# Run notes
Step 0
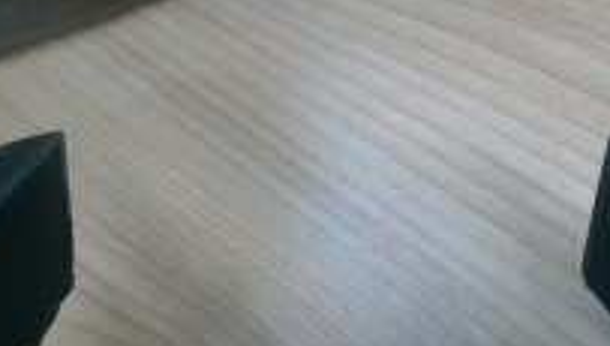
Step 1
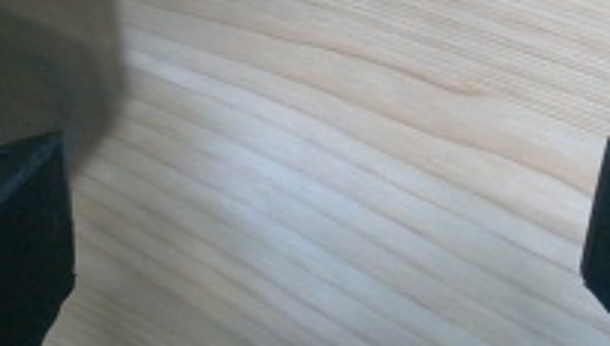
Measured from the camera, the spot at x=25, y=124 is 15.7 cm away.
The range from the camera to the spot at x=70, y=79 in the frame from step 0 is 15.7 cm.
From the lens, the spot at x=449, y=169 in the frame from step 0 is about 14.3 cm away.
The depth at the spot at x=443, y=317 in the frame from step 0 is 12.5 cm.
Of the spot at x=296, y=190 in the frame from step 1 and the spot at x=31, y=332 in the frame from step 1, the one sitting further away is the spot at x=296, y=190 in the frame from step 1.
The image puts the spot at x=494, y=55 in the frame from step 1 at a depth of 17.3 cm.
